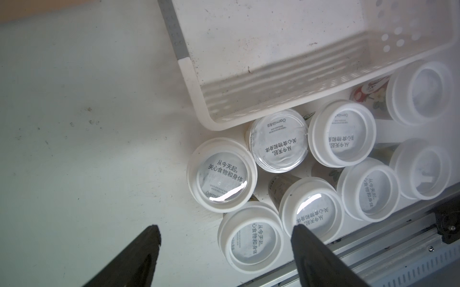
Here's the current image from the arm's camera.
Prompt: Would a line sliding down from the top of the photo reach the grey strip seen at (178, 46) before the yogurt cup seen at (221, 166)?
a. yes b. no
Response: a

Prompt: Picture a shutter sliding down over the image from the top. Which gets covered first: the yogurt cup seen at (221, 166) or the grey strip seen at (178, 46)?
a. the yogurt cup b. the grey strip
Response: b

